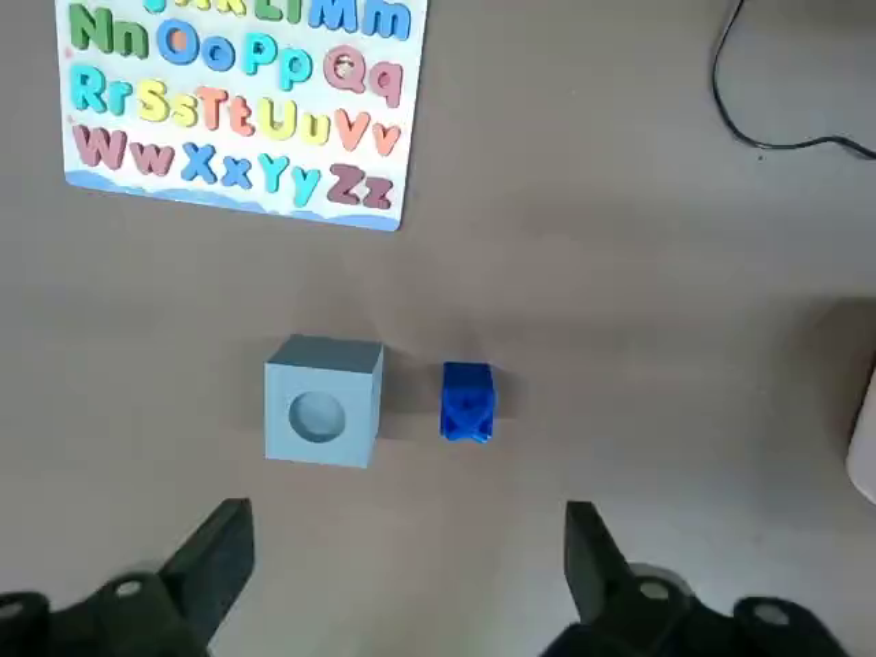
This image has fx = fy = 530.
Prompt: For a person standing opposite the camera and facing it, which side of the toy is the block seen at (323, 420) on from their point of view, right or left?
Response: Right

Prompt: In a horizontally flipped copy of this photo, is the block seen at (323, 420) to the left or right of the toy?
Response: Right

